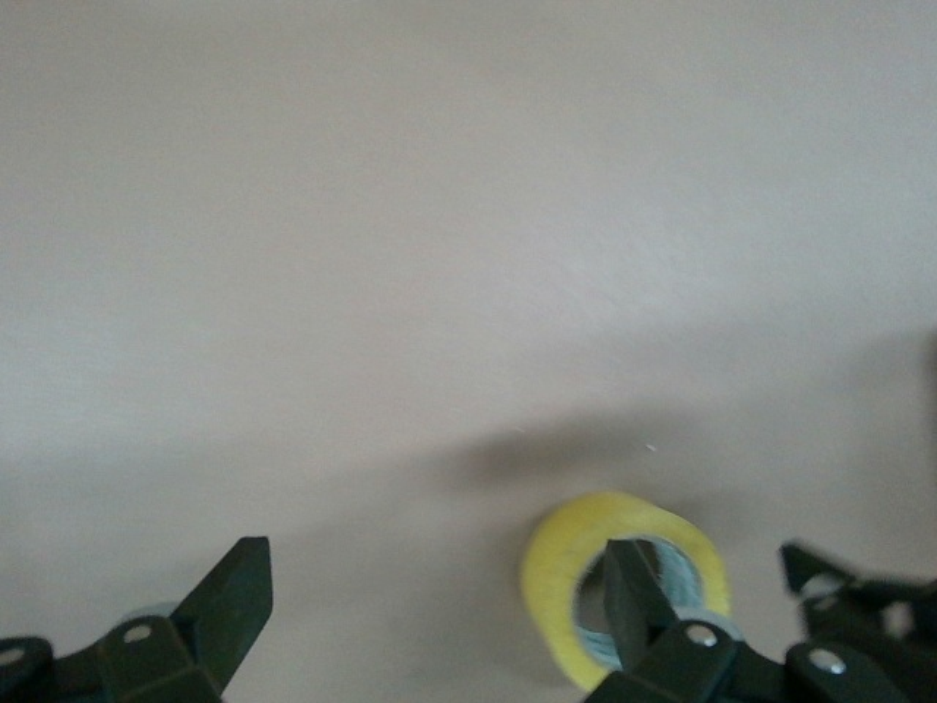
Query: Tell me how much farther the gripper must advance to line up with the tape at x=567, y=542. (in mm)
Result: 148 mm
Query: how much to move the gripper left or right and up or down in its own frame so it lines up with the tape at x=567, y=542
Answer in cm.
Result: Right 6.3 cm, down 5.4 cm
